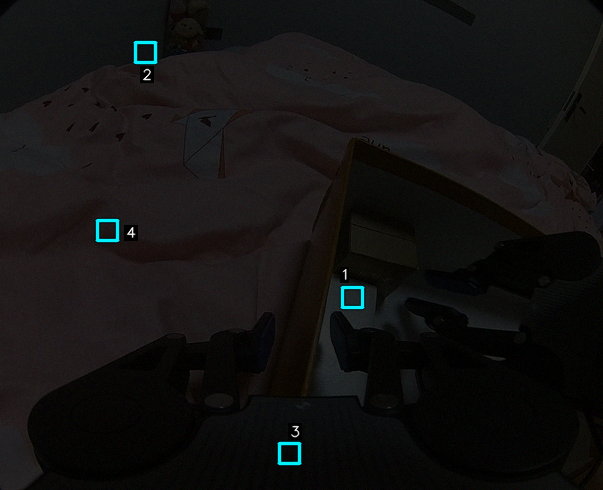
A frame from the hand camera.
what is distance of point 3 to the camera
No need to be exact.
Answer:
about 5 cm
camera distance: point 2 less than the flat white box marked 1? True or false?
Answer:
false
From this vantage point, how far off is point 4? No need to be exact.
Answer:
about 16 cm
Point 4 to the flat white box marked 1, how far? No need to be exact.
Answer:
about 19 cm
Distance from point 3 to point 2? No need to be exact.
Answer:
about 196 cm
